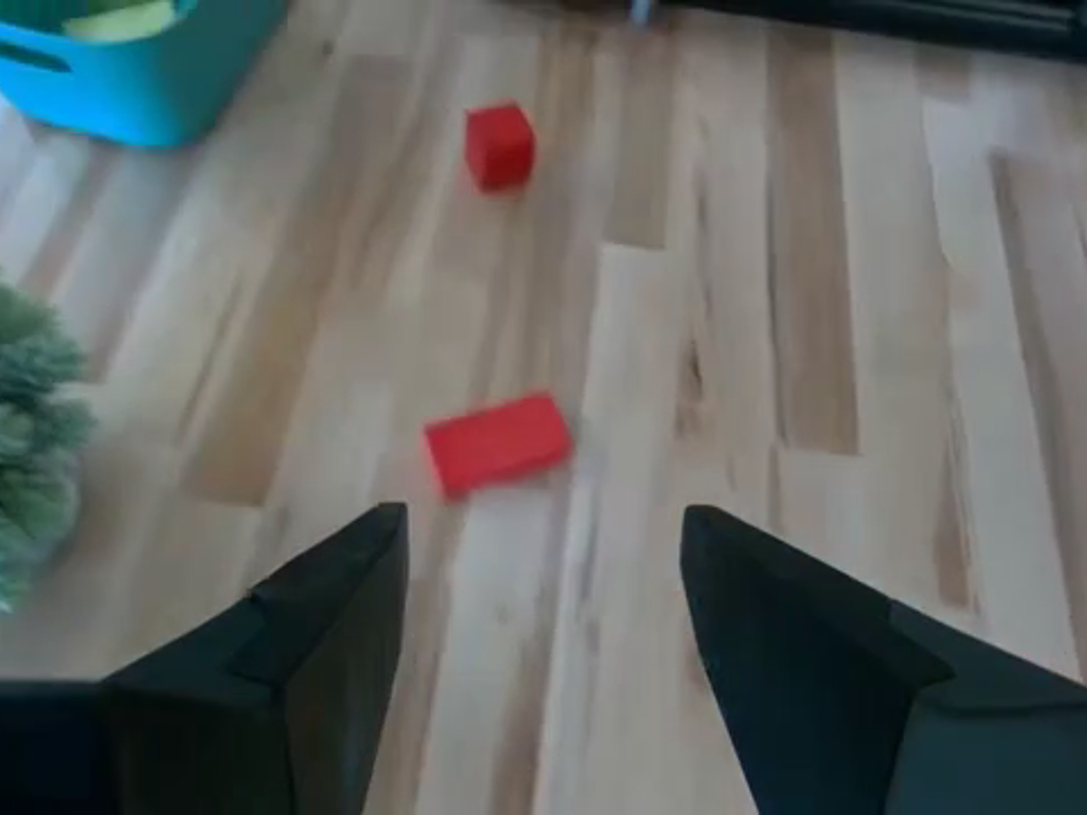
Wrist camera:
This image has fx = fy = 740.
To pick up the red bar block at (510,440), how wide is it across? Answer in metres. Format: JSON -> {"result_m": 0.033}
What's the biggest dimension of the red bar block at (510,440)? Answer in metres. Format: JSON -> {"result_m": 0.062}
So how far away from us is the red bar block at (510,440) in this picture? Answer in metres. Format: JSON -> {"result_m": 0.325}
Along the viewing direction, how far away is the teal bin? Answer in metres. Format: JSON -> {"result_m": 0.357}
